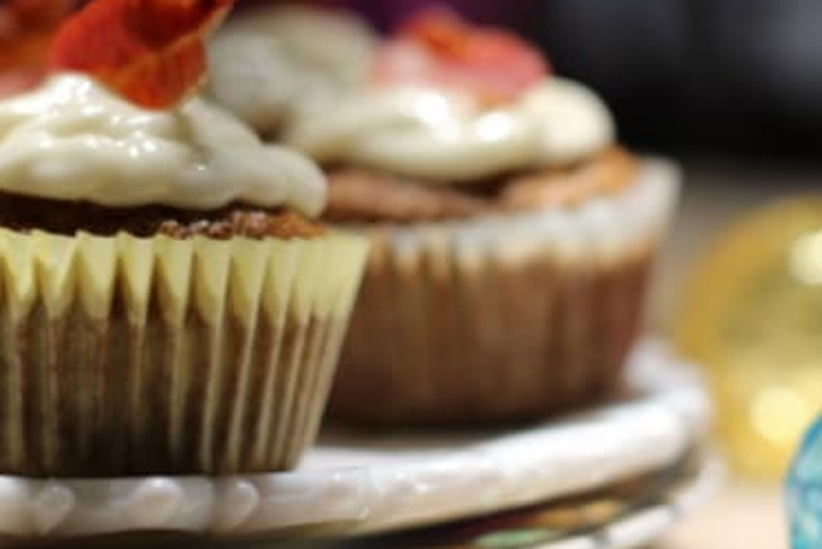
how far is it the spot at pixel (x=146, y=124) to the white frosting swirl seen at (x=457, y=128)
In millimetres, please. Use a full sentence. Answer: Going straight from the spot at pixel (x=146, y=124) to the white frosting swirl seen at (x=457, y=128) covers 83 mm.
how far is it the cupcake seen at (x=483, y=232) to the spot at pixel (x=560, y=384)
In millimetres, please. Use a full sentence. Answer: Going straight from the cupcake seen at (x=483, y=232) to the spot at pixel (x=560, y=384) covers 28 mm.
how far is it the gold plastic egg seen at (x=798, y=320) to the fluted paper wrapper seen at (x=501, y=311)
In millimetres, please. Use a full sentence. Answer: Going straight from the gold plastic egg seen at (x=798, y=320) to the fluted paper wrapper seen at (x=501, y=311) covers 66 mm.
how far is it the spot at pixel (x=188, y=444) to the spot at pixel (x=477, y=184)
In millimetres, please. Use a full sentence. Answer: Going straight from the spot at pixel (x=188, y=444) to the spot at pixel (x=477, y=184) covers 87 mm.
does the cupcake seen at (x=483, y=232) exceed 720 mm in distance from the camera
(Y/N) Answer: N.
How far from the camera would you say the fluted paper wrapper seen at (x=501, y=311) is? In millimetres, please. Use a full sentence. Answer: The fluted paper wrapper seen at (x=501, y=311) appears at a camera distance of 425 mm.
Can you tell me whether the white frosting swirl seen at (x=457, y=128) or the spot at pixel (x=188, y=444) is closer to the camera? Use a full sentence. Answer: Weighing the white frosting swirl seen at (x=457, y=128) against the spot at pixel (x=188, y=444) for camera distance, the nearer is the spot at pixel (x=188, y=444).
